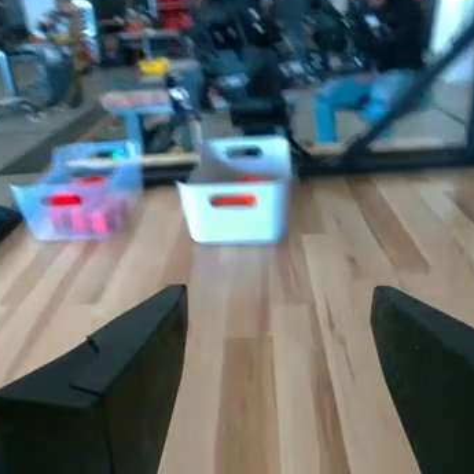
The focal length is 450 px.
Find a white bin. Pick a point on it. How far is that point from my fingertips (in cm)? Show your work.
Where the fingertips would meet: pixel (288, 308), depth: about 11.0 cm
White bin: pixel (234, 206), depth: about 53.6 cm
Forward = object depth - fingertip depth = 53.6 - 11.0 = 42.6 cm
Right of the fingertips: about -2.6 cm
Down from the fingertips: about -4.8 cm
Straight-line distance = sqrt(forward^2 + right^2 + down^2) = sqrt(42.6^2 + (-2.6)^2 + (-4.8)^2) = 42.9 cm
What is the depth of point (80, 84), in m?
4.941
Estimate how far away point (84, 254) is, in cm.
55.4
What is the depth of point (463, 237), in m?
0.535
